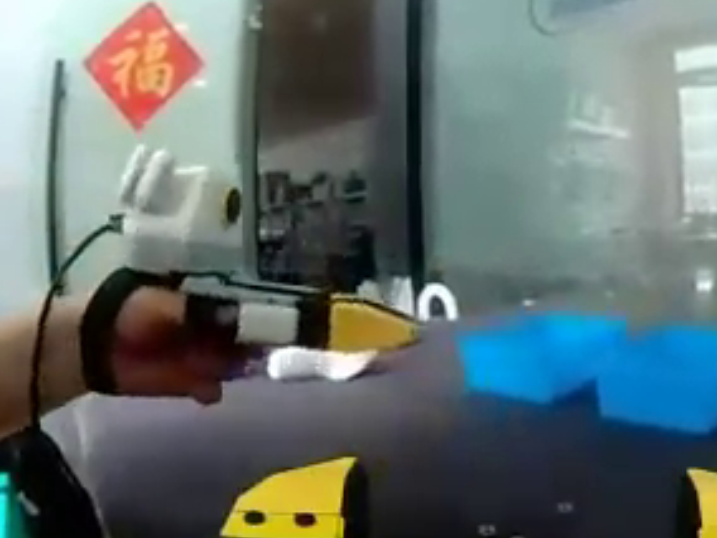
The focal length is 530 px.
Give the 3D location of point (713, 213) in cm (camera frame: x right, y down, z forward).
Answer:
(46.4, -6.9, 59.1)

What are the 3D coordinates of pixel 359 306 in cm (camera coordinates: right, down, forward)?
(0.0, 2.0, 28.5)

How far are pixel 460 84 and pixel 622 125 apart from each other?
14.50 inches

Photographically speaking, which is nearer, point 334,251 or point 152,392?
point 152,392

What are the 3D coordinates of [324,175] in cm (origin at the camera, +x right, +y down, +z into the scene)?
(-10.8, -27.4, 159.2)

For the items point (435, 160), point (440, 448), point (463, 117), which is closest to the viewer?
point (440, 448)

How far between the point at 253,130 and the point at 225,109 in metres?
0.129

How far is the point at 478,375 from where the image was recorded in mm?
543

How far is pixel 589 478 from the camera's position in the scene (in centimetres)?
32.2

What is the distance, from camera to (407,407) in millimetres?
520

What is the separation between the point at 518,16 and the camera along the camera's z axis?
0.837m

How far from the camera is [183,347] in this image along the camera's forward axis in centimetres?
31.6

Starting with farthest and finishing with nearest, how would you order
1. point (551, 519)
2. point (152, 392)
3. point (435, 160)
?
point (435, 160) → point (152, 392) → point (551, 519)

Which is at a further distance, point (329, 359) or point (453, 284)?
point (453, 284)

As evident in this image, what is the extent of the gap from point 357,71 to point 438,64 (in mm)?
415

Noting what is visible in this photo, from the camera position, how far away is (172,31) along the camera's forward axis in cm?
170.3

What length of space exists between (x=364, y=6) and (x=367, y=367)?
3.443 feet

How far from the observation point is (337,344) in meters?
0.283

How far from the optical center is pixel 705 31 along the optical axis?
1.831ft

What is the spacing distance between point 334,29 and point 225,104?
1.832 feet

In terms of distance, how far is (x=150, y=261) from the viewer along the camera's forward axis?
0.307 meters

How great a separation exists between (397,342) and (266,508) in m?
0.189
